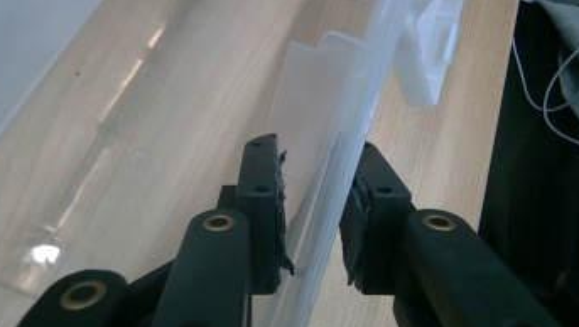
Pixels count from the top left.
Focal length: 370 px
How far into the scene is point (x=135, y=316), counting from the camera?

0.062 m.

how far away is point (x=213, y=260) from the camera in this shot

0.063 m.

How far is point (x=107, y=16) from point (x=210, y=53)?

0.057 m.

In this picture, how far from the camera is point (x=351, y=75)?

0.084 m.

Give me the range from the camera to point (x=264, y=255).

0.076 m.

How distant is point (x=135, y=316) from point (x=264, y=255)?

0.027 m.

